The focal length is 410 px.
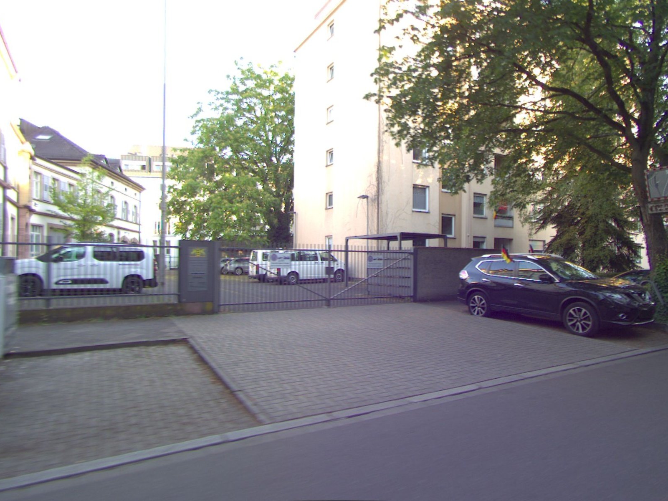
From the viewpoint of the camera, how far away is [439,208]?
2589 cm

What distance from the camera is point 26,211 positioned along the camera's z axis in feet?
90.2

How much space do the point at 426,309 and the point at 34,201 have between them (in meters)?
30.5

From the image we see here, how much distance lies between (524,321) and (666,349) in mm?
2923

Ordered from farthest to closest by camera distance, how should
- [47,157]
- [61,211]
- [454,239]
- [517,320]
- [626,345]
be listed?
[47,157], [61,211], [454,239], [517,320], [626,345]

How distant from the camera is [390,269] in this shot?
13.1m

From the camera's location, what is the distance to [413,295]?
1350 cm

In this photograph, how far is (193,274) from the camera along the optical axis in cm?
994

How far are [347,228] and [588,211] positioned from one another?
529 inches

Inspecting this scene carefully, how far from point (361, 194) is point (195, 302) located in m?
14.6

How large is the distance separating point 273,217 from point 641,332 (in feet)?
94.6

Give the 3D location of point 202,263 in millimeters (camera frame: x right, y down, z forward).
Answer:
(-3203, 311, 10088)

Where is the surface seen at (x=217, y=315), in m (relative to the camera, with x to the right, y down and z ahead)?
(-2.70, 1.46, 9.59)

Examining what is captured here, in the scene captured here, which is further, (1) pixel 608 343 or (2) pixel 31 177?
(2) pixel 31 177

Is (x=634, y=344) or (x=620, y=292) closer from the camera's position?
(x=634, y=344)

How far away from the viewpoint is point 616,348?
730cm

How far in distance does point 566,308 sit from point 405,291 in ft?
18.7

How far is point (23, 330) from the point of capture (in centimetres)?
761

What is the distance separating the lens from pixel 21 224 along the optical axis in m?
26.3

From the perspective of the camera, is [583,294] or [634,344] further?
[583,294]

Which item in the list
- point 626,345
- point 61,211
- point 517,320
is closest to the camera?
point 626,345

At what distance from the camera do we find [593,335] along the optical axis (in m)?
8.58

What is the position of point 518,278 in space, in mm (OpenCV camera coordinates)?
(4543, 651, 9992)
